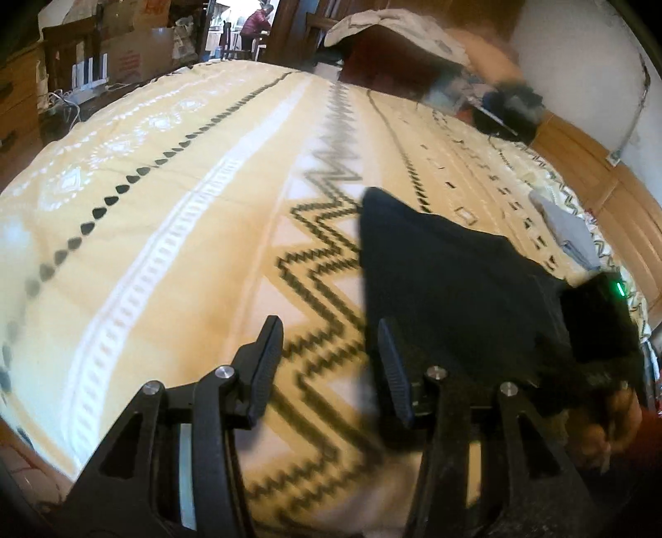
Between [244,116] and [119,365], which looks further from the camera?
[244,116]

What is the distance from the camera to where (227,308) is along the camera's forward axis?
134 millimetres

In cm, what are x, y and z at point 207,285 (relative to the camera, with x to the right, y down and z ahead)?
(-7.2, 1.4, 14.0)

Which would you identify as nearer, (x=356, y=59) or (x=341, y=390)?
(x=341, y=390)

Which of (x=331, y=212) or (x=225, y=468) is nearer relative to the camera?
(x=225, y=468)

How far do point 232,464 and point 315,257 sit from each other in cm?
14.8

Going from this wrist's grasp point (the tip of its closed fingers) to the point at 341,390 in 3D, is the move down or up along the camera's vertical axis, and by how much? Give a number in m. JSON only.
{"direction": "down", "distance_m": 0.031}

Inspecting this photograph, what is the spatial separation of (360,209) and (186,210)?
0.160 metres

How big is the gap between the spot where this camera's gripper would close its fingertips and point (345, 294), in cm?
4.0

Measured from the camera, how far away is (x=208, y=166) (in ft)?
0.749

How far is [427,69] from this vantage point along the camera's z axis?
115.9cm

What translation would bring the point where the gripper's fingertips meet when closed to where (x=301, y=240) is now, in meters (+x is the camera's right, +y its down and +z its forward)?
(-0.019, -0.051, 0.060)

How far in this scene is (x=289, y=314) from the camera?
144 mm

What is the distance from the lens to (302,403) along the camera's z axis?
0.109 metres

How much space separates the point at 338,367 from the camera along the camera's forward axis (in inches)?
5.06

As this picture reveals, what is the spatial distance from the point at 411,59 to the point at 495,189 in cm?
117.1

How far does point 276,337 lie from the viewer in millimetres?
106

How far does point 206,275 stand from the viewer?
0.144 metres

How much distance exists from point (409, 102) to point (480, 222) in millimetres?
1016

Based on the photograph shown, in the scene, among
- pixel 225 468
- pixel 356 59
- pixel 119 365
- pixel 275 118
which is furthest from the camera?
pixel 356 59

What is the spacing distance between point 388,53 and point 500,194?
1186 millimetres

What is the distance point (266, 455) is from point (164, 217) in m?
0.176

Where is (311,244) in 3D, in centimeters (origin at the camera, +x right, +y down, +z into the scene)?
(-1.2, -1.3, 19.1)

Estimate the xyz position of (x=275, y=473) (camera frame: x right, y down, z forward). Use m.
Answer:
(-0.023, 0.092, 0.081)

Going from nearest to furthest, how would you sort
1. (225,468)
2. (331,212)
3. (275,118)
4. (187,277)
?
(225,468) → (187,277) → (331,212) → (275,118)

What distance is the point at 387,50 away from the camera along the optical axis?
3.533 feet

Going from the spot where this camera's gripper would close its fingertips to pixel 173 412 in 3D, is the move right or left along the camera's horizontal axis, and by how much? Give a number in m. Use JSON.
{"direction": "left", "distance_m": 0.050}
